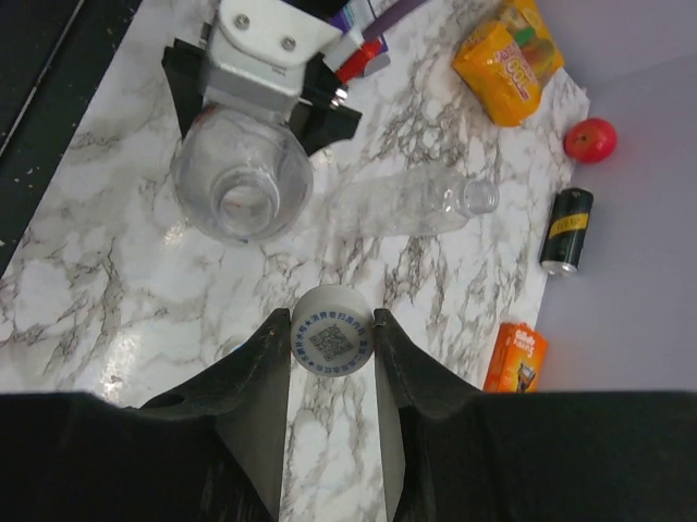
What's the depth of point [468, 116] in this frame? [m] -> Looks like 0.629 metres.
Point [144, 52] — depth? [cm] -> I'd estimate 38.8 centimetres.
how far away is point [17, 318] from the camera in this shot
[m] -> 0.341 metres or so.
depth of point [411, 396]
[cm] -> Close to 7.5 centimetres.
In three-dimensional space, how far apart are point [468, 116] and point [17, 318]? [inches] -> It's about 23.2 inches.
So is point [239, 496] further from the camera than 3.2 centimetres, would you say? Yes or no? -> yes
